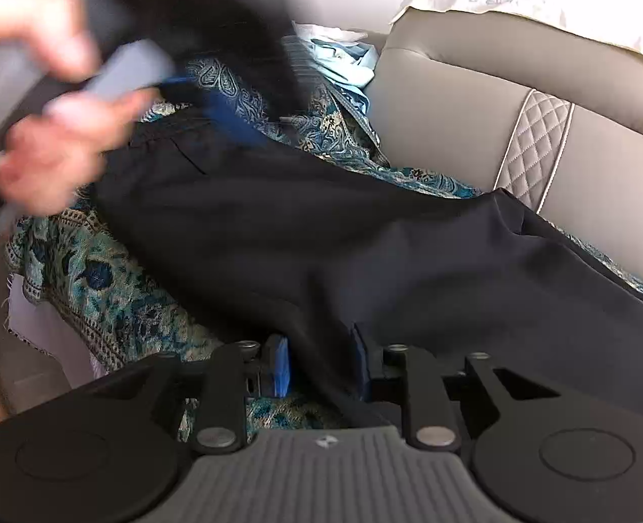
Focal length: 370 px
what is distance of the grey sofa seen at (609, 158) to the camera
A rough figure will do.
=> Its depth is about 46 cm.
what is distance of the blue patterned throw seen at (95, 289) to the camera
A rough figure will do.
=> Its depth is about 21 cm.
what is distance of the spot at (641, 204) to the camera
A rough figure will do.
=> Its depth is about 44 cm.
